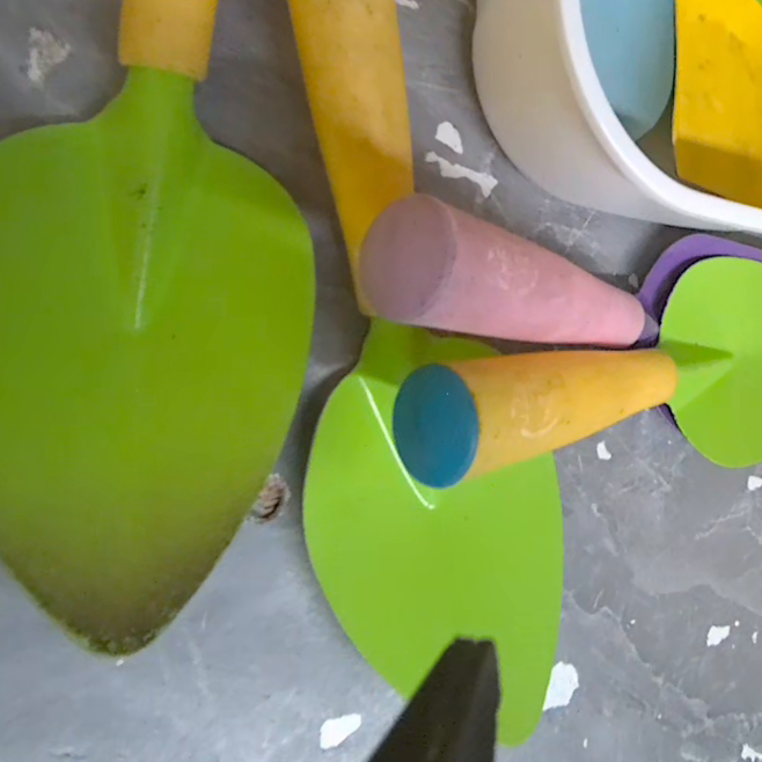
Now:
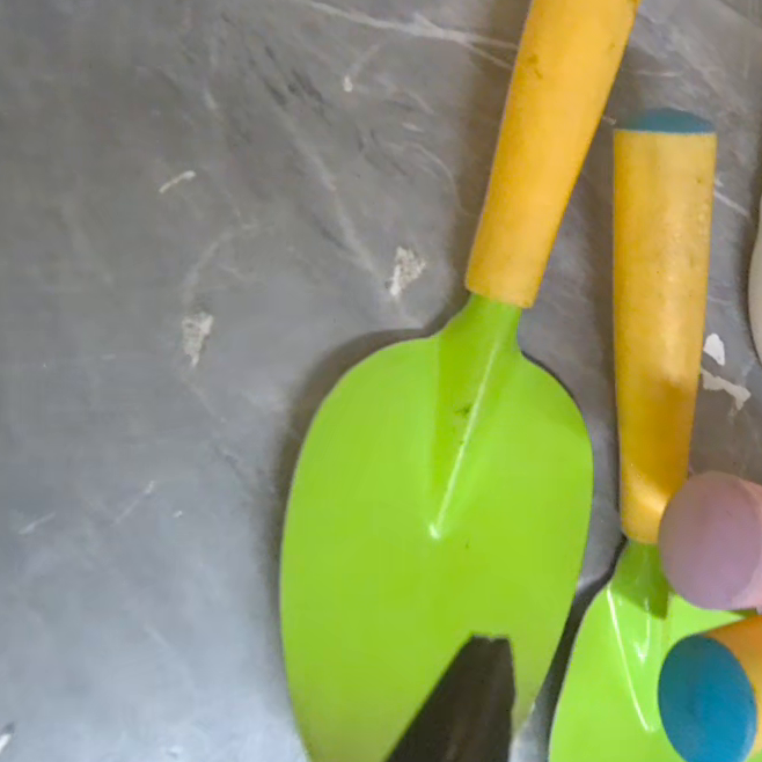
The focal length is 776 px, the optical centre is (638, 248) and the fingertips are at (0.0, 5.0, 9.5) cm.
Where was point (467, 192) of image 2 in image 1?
out of view
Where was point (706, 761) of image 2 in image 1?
[436, 474]
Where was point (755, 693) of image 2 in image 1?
[476, 400]
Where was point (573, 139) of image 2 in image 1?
out of view
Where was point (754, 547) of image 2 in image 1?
[442, 247]
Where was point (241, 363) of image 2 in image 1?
out of view
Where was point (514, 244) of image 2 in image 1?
[162, 5]
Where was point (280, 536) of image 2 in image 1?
out of view
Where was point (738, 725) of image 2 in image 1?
[460, 429]
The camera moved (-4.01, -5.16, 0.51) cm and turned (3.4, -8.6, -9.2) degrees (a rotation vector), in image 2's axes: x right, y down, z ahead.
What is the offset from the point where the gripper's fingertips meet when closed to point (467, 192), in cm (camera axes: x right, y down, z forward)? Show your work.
Same point in image 1: out of view, so can't triangulate
Depth by eye ~ 19.0 cm
Right of the camera = (x - centre x) * depth / focal length = (467 - 638) * 19.0 / 776 = -4.2 cm
Down from the camera = (y - centre y) * depth / focal length = (192 - 248) * 19.0 / 776 = -1.4 cm
Offset = (right, down, depth) - fingertips = (-4.2, -1.4, 19.0) - (0.0, 5.0, 9.5) = (-4.2, -6.4, 9.5) cm
Between the fingers? no
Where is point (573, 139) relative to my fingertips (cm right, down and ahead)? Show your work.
Same point in image 1: out of view, so can't triangulate
Depth by eye ~ 18.0 cm
Right of the camera = (x - centre x) * depth / focal length = (573 - 638) * 18.0 / 776 = -1.5 cm
Down from the camera = (y - centre y) * depth / focal length = (139 - 248) * 18.0 / 776 = -2.5 cm
Offset = (right, down, depth) - fingertips = (-1.5, -2.5, 18.0) - (0.0, 5.0, 9.5) = (-1.5, -7.5, 8.5) cm
Between the fingers? no
